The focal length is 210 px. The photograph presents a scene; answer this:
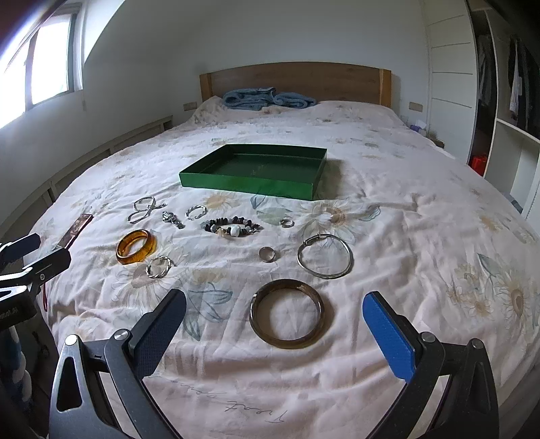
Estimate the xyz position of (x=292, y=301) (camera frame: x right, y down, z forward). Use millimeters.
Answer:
(19, 75, 209)

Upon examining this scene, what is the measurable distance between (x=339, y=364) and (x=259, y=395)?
77 millimetres

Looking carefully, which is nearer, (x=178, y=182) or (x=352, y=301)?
(x=352, y=301)

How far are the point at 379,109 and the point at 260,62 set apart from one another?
1.168 meters

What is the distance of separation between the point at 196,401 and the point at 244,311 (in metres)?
0.109

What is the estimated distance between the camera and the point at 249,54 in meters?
1.452

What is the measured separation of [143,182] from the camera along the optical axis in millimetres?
500

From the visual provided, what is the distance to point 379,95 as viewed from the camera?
1459 mm

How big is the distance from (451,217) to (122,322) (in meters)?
0.546

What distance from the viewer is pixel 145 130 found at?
1584 millimetres

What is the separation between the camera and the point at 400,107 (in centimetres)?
154.1

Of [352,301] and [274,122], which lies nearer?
[352,301]

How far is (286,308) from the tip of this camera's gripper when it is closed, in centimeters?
8.7

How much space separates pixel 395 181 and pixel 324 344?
0.388m

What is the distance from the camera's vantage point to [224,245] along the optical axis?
27.5 cm

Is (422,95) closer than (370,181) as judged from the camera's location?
No

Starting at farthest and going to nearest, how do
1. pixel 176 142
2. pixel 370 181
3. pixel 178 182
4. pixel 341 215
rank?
pixel 176 142 → pixel 178 182 → pixel 370 181 → pixel 341 215

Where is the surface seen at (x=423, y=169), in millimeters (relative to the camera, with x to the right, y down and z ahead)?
(429, -175, 472)

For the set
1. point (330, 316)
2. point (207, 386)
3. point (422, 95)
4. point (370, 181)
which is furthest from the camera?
point (422, 95)

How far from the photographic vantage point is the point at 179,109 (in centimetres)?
187.7

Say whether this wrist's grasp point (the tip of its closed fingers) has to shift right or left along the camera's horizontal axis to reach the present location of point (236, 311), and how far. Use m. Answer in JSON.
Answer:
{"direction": "left", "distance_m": 0.041}

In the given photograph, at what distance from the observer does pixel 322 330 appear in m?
0.183

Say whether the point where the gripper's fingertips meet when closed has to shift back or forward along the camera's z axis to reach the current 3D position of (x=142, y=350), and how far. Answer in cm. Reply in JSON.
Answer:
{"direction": "back", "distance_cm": 7.4}

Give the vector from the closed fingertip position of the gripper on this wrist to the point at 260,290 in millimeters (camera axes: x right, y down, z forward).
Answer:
(-17, 27, 86)

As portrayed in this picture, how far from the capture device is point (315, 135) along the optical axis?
2.461ft

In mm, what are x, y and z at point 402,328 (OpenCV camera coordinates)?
(52, 40, 67)

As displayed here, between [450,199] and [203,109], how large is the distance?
5.898 feet
